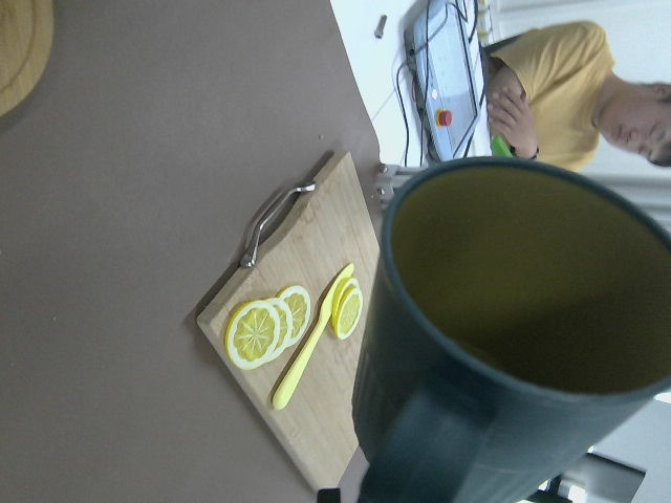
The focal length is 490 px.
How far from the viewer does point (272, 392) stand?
455 mm

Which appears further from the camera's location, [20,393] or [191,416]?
[191,416]

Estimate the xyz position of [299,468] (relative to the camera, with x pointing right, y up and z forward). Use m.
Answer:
(-0.040, -0.236, 0.536)

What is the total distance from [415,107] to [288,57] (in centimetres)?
52.0

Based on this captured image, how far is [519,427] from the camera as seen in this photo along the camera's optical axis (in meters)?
0.111

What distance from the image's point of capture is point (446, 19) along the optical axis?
89.7 cm

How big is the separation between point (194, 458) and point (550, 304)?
339 millimetres

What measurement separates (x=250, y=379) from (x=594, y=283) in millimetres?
326

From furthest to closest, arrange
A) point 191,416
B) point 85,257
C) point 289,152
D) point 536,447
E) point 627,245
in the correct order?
1. point 289,152
2. point 191,416
3. point 85,257
4. point 627,245
5. point 536,447

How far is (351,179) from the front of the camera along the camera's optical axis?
0.526m

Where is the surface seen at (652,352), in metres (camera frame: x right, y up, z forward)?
(0.091, -0.028, 0.140)

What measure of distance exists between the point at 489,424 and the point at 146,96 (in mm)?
305

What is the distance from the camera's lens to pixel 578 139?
4.699 feet

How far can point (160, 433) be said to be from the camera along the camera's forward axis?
372 millimetres

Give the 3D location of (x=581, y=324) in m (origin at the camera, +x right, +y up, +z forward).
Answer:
(0.083, -0.024, 0.166)

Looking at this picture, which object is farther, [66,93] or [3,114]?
[66,93]

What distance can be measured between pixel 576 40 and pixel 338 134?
1.073 metres

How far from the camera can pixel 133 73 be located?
31.4 centimetres

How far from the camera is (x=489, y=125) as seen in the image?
1.289m

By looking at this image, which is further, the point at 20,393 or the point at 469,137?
the point at 469,137

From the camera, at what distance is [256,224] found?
1.414ft

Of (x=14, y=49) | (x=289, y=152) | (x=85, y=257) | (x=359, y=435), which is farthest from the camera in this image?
(x=289, y=152)

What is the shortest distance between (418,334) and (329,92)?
16.61 inches
